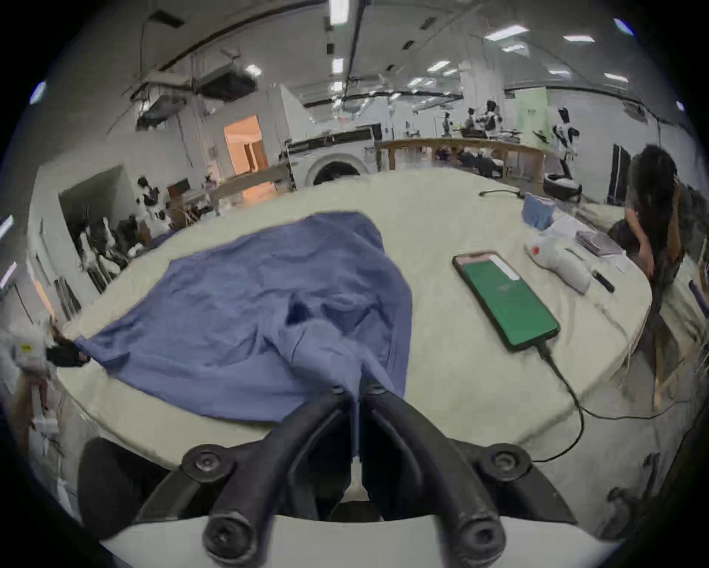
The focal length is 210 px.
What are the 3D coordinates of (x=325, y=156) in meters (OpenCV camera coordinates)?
(-0.195, -0.855, 1.233)

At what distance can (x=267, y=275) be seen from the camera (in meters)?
0.308

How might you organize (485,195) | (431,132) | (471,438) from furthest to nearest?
(431,132)
(485,195)
(471,438)

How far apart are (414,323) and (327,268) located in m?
0.138

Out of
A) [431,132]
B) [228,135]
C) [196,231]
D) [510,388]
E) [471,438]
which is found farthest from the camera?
[431,132]

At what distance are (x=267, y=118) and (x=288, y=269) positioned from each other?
655.9 centimetres

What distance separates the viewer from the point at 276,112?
431.7 centimetres

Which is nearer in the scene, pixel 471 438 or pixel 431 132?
pixel 471 438

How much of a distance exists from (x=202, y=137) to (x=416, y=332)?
6934 mm

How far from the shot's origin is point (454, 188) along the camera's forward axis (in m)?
0.582

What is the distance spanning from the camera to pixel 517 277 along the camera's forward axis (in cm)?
22.1

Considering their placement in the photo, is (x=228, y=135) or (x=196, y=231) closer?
(x=196, y=231)

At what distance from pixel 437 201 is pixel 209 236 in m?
0.770

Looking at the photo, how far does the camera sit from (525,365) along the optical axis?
14.6cm

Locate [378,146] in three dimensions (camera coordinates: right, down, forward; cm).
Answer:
(16.5, -94.1, 123.3)

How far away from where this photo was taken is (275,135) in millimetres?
4700

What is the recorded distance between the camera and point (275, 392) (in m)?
0.138

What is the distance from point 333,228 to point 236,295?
0.186 meters

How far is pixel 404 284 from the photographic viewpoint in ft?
0.746

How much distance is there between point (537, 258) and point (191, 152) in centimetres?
700.3

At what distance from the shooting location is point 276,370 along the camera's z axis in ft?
0.488

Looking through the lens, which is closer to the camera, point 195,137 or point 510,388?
point 510,388

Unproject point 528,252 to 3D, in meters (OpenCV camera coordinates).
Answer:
(0.289, -0.052, 0.267)
